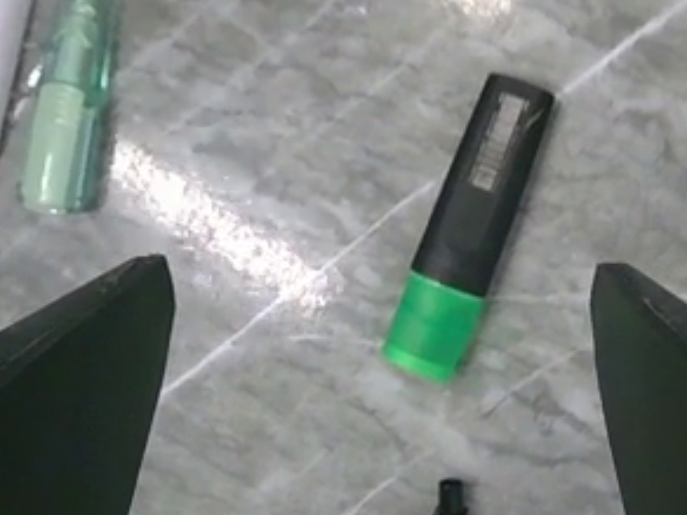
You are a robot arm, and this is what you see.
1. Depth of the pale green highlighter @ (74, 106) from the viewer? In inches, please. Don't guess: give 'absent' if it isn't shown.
13.6 inches.
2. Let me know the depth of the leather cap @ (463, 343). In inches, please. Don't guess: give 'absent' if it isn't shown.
absent
